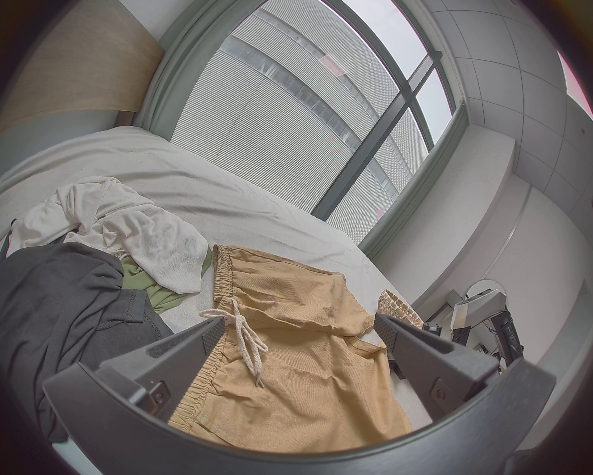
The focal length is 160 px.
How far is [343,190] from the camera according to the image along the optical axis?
4.464 ft

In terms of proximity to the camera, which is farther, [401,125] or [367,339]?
[401,125]

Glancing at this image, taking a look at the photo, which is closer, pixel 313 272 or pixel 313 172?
pixel 313 272

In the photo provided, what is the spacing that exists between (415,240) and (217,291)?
2.147 meters

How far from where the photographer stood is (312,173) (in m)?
1.284

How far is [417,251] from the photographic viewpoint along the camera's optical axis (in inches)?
64.77

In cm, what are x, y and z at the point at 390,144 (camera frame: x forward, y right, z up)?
(129.3, 92.4, 92.0)

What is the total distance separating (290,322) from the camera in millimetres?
247

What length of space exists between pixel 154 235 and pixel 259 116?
107.0cm

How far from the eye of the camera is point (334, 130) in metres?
1.129

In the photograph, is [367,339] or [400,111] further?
[400,111]

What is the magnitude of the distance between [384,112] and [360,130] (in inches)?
14.17

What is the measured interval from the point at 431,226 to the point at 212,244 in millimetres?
2205

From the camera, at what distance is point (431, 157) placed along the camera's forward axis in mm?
1370

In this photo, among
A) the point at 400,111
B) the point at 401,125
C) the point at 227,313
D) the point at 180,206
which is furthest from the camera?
the point at 401,125

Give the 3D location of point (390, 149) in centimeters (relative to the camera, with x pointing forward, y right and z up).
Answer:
(132.8, 93.4, 88.1)

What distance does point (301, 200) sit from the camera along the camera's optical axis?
1395 millimetres

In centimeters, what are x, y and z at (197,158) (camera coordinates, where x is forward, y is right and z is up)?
(73.8, -54.5, 43.7)

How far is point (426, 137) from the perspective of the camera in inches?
55.82

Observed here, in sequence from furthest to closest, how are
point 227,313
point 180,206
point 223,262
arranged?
1. point 180,206
2. point 223,262
3. point 227,313

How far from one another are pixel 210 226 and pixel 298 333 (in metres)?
0.314

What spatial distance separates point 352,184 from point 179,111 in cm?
139.6

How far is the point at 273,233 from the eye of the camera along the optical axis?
561mm
